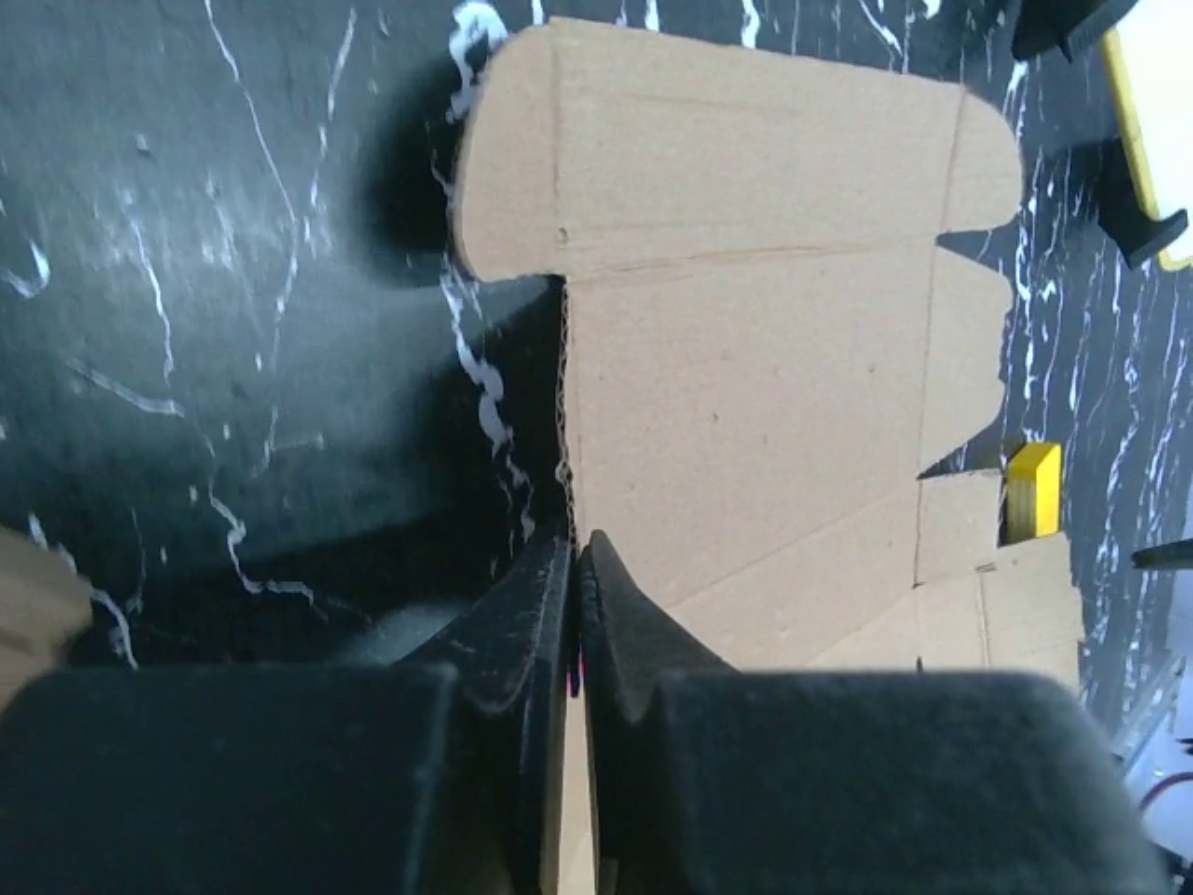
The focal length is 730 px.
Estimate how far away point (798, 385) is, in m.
0.219
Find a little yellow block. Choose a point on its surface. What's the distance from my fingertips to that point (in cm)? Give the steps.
Where the fingertips would meet: at (574, 545), depth ~ 14.9 cm
Little yellow block: at (1033, 470), depth ~ 34.3 cm
Forward = object depth - fingertip depth = 34.3 - 14.9 = 19.4 cm
Right of the fingertips ~ 21.5 cm
Down from the fingertips ~ -1.0 cm
Distance = sqrt(forward**2 + right**2 + down**2) = sqrt(19.4**2 + 21.5**2 + (-1.0)**2) = 29.0 cm
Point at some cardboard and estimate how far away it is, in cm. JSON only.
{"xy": [780, 349], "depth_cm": 21.1}
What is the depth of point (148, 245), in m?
0.111
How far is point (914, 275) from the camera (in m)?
0.253
